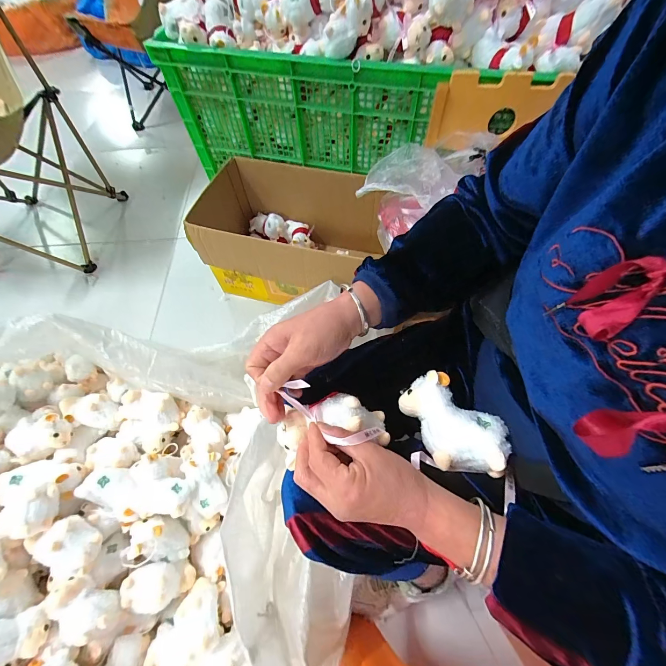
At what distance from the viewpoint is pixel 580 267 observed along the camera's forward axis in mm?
225

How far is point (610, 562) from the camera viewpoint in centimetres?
23.9

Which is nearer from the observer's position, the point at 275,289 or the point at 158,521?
the point at 158,521

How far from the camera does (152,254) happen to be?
1081mm

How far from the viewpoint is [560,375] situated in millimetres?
247

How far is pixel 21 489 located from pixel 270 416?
1.833 ft

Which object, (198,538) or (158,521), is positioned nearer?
(158,521)

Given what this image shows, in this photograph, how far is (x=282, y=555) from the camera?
0.495 metres

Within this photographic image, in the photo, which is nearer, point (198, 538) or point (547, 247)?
point (547, 247)

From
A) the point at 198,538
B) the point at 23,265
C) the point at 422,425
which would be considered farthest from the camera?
the point at 23,265

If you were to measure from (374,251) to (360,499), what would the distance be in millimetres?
919

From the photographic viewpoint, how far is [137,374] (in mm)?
624

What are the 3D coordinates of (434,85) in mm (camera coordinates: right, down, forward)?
(207, -506, 635)

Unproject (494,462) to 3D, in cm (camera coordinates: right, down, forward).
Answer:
(16.7, 13.4, 32.1)

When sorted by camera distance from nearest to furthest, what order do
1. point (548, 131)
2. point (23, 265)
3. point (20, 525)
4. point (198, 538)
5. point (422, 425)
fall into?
point (548, 131), point (422, 425), point (20, 525), point (198, 538), point (23, 265)

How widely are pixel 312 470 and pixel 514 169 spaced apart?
14.06 inches

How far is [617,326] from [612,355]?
0.023 m

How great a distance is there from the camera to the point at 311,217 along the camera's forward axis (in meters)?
0.984

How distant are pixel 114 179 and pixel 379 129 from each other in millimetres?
1082

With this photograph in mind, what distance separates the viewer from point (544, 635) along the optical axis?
0.227 m

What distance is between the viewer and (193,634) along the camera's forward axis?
51.0 centimetres

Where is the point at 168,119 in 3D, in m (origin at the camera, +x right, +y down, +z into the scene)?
(-0.768, -0.996, 1.447)

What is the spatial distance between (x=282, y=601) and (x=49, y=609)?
36.7 cm
